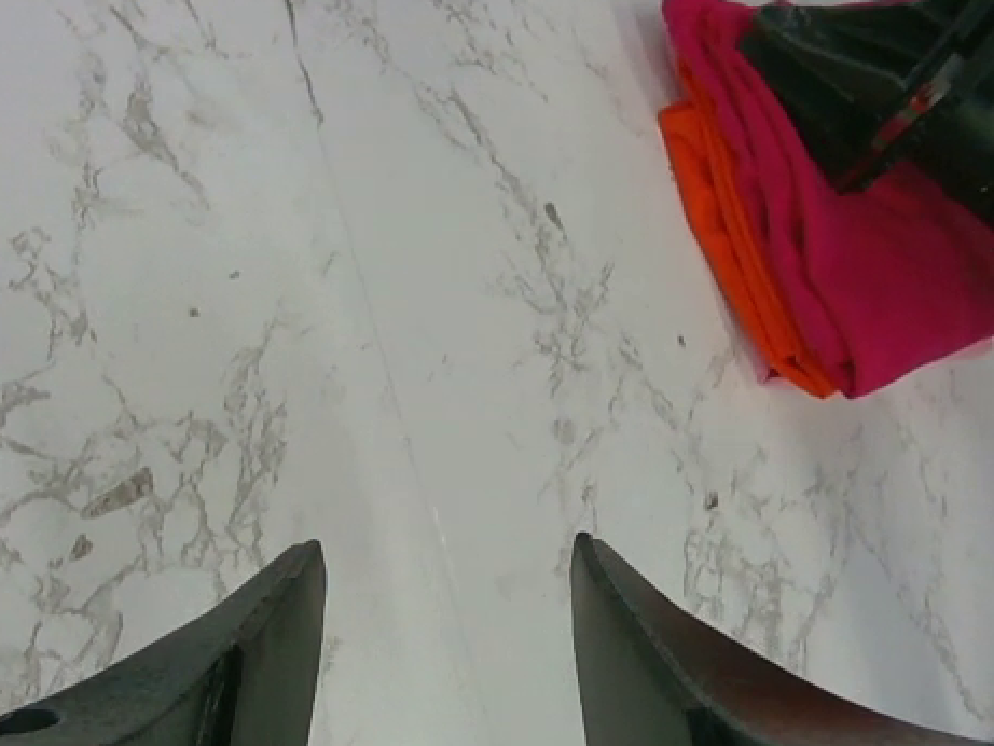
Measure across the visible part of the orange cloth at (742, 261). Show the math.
Real span ≈ 16.5 cm
Opposite edges: (675, 104), (796, 385)
Span in pixels = √((796 − 675)² + (385 − 104)²) = 306 px
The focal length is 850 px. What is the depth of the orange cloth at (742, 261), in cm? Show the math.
Depth = focal length × real span ÷ span in pixels = 850 × 16.5 ÷ 306 = 45.8 cm
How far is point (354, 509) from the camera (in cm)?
32.7
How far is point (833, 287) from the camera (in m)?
0.422
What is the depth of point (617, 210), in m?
0.431
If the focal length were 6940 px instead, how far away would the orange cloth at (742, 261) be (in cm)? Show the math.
Depth = focal length × real span ÷ span in pixels = 6940 × 16.5 ÷ 306 = 374.2 cm
